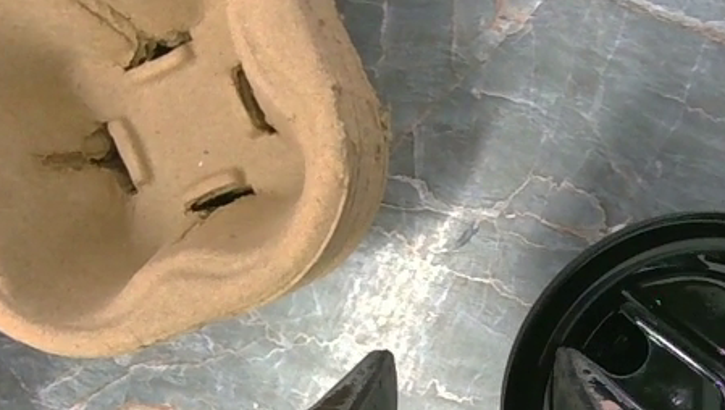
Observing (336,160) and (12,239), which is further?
(12,239)

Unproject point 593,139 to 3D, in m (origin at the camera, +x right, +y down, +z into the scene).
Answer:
(0.072, -0.021, 0.214)

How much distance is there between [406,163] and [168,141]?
72 millimetres

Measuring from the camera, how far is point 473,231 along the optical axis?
0.744ft

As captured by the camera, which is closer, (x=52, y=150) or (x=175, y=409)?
(x=52, y=150)

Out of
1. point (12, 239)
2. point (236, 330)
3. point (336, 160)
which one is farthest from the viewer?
point (236, 330)

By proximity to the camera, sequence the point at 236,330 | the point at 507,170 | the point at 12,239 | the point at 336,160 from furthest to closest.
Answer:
the point at 236,330, the point at 507,170, the point at 12,239, the point at 336,160

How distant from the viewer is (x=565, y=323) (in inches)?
6.48

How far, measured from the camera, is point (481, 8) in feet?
0.73

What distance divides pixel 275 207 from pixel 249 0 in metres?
0.05

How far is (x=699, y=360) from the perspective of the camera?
16.2 centimetres

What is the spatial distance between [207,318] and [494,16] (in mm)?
127

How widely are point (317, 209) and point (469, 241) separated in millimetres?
83

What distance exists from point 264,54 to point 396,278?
0.10 meters

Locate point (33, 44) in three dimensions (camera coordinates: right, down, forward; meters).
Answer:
(-0.084, -0.041, 0.204)

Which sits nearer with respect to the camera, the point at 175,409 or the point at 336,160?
the point at 336,160

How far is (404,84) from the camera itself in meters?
0.23

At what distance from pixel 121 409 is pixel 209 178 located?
0.378 feet

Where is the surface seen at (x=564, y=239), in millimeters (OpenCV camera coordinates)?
(65, 11, 218)

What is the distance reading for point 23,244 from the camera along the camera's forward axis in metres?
0.19

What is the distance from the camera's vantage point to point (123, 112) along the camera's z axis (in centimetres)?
21.6

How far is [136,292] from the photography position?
0.564 ft

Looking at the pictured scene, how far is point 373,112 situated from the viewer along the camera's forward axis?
0.18 meters
